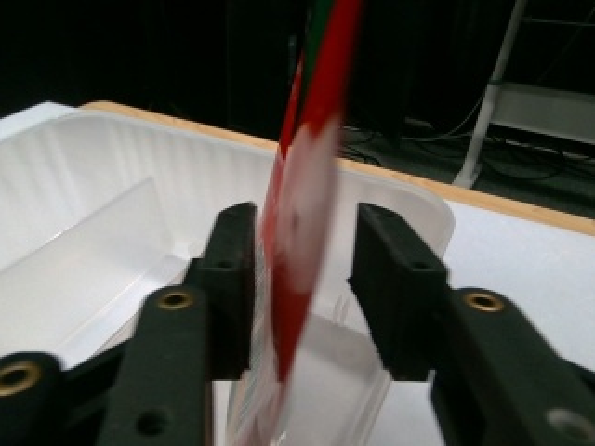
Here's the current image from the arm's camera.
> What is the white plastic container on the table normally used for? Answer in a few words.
Holding or sorting items
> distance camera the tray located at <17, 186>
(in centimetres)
22.1 centimetres.
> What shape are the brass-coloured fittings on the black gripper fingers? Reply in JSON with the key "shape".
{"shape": "round"}
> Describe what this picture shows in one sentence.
A black two-fingered gripper is around a blurry red and white packet, with a divided white plastic container on a white table behind it.
